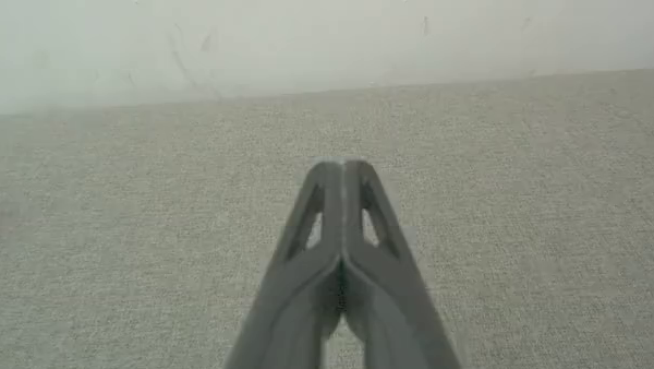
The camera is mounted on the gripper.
The depth at the surface at (460, 64) is 57.0 centimeters.
The distance of the surface at (183, 243) from the surface at (460, 64) is about 38.0 centimeters.
Looking at the surface at (231, 285) and the surface at (391, 33), the camera sits closer to the surface at (231, 285).
Of the surface at (412, 119) and the surface at (183, 243), the one sitting further away is the surface at (412, 119).
The surface at (231, 285) and the surface at (412, 119) sit about 18.2 centimeters from each other.
Of the surface at (335, 137) and the surface at (4, 306), the camera is closer to the surface at (4, 306).
